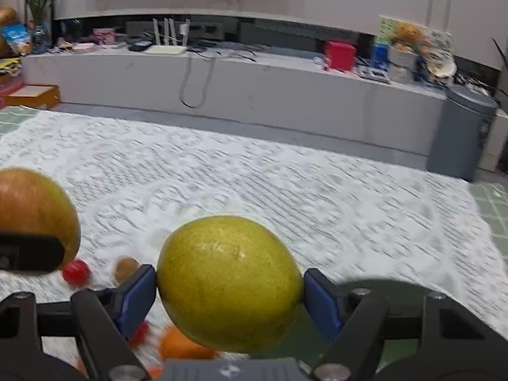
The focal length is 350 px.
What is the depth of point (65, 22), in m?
1.97
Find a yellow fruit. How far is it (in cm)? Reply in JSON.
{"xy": [229, 281], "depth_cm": 12.1}
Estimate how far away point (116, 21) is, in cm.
187.7
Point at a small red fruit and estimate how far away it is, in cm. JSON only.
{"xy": [76, 272], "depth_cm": 31.5}
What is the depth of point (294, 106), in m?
1.58
